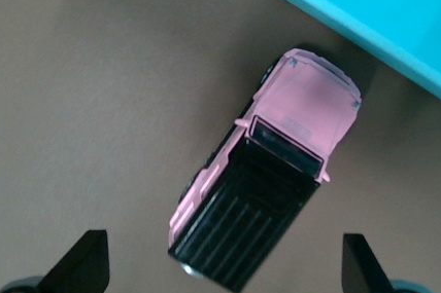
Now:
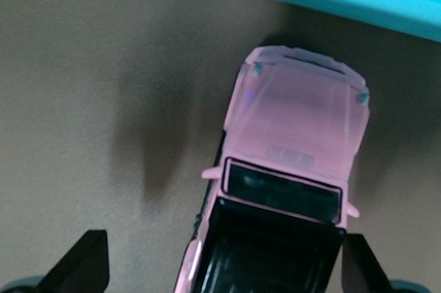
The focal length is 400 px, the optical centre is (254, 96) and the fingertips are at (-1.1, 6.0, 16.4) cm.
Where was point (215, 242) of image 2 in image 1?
[235, 165]
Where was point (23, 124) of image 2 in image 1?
[105, 49]
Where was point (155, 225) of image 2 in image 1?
[180, 148]
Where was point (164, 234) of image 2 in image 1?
[184, 156]
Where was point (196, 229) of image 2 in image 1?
[210, 160]
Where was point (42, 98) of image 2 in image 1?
[126, 34]
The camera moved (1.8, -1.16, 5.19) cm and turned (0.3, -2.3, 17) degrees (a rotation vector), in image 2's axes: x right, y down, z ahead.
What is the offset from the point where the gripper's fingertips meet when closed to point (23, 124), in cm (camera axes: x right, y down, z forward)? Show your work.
Match in image 1: (105, 49)
Lens distortion: small
Corrected for the turn = (105, 49) rotated by (-0.3, 2.3, -17) degrees = (116, 94)
Parallax in x = 116 - 23 = 93 px
Pixels from centre = 116 - 254 = -138 px
Depth = (focal length · move right - pixels from centre · move ahead) / parallax = (400 · 1.8 - (-138) · 5.19) / 93 = (720 - (-716.22)) / 93 = 1436.22 / 93 = 15.4 cm
Right of the camera = (x - centre x) · depth / focal length = (23 - 254) · 15.4 / 400 = -8.9 cm
Down from the camera = (y - centre y) · depth / focal length = (124 - 96) · 15.4 / 400 = 1.1 cm
From the fingertips = (right, down, depth) - fingertips = (-8.9, 1.1, 15.4) - (-1.1, 6.0, 16.4) = (-7.8, -4.9, -1.0) cm
Between the fingers? no
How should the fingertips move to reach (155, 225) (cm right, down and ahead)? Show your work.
Match in image 1: (180, 148)
Lens distortion: small
Corrected for the turn = (180, 148) rotated by (-0.3, 2.3, -17) degrees = (215, 167)
Parallax in x = 215 - 155 = 60 px
Pixels from centre = 215 - 254 = -39 px
Depth = (focal length · move right - pixels from centre · move ahead) / parallax = (400 · 1.8 - (-39) · 5.19) / 60 = (720 - (-202.41)) / 60 = 922.41 / 60 = 15.4 cm
Right of the camera = (x - centre x) · depth / focal length = (155 - 254) · 15.4 / 400 = -3.8 cm
Down from the camera = (y - centre y) · depth / focal length = (225 - 96) · 15.4 / 400 = 5.0 cm
From the fingertips = (right, down, depth) - fingertips = (-3.8, 5.0, 15.4) - (-1.1, 6.0, 16.4) = (-2.7, -1.0, -1.0) cm
Between the fingers? maybe
